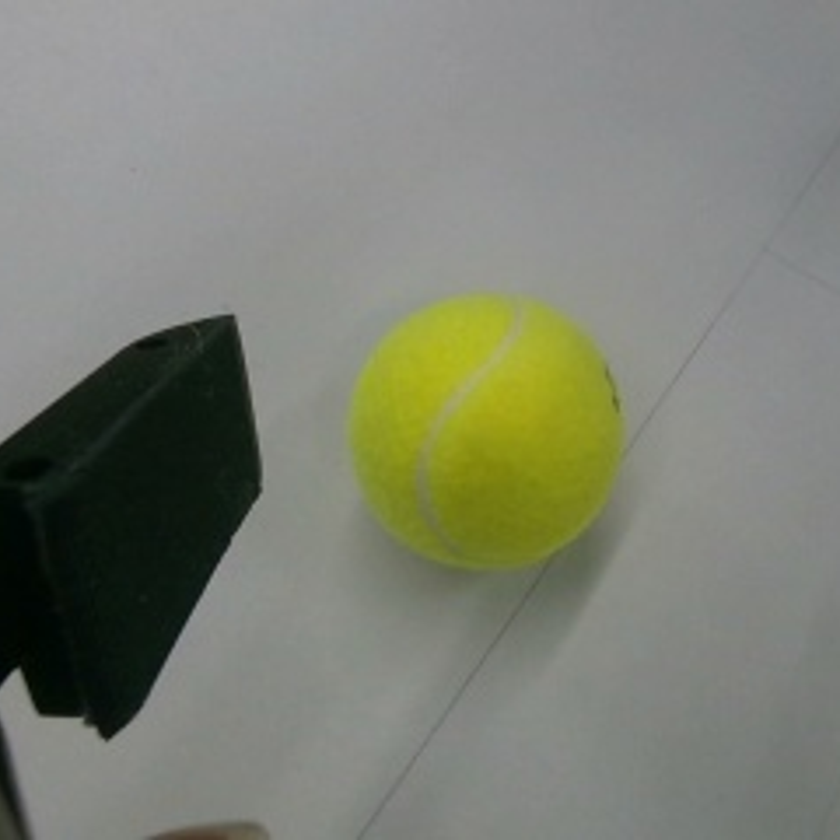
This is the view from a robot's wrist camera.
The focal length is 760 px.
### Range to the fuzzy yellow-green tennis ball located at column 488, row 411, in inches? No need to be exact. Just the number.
6

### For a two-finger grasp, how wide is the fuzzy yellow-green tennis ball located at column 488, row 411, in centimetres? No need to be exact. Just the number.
6

